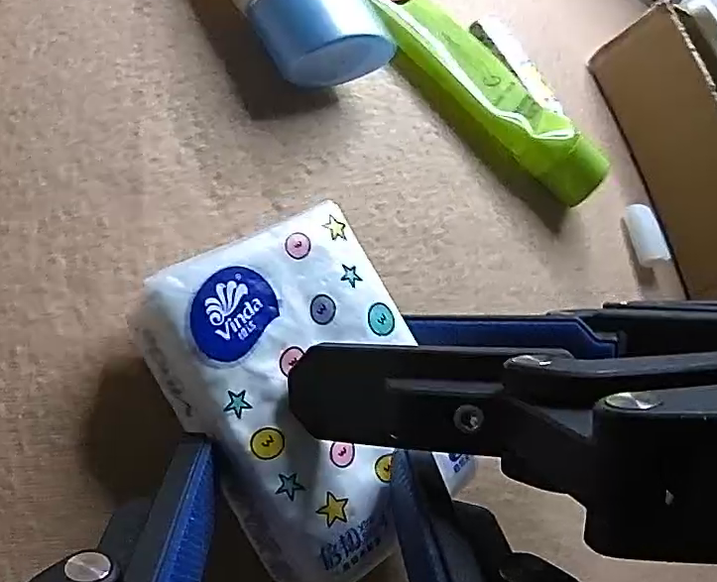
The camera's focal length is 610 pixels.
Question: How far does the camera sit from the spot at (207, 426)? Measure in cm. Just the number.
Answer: 11.8

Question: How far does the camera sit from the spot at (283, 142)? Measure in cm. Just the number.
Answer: 18.4

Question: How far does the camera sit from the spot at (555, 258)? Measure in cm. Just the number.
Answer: 23.8

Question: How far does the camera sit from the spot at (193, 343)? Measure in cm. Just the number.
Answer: 11.6

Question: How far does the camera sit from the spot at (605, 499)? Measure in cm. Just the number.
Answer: 6.9

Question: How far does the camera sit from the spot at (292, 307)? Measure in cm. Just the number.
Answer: 12.8

